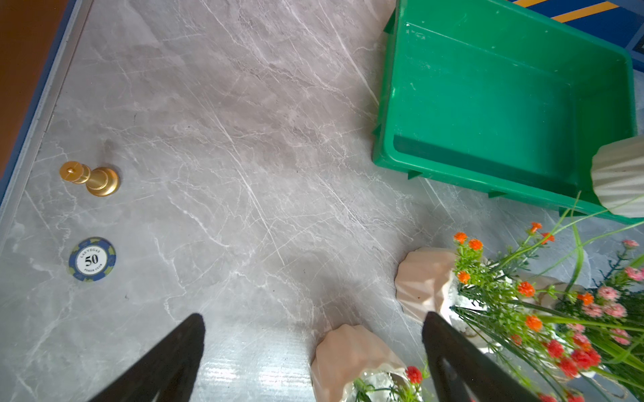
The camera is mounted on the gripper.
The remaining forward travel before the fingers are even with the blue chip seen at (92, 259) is 12 centimetres.
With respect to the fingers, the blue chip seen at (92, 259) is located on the left.
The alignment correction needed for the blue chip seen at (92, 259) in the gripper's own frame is 23 centimetres to the left and 7 centimetres down.
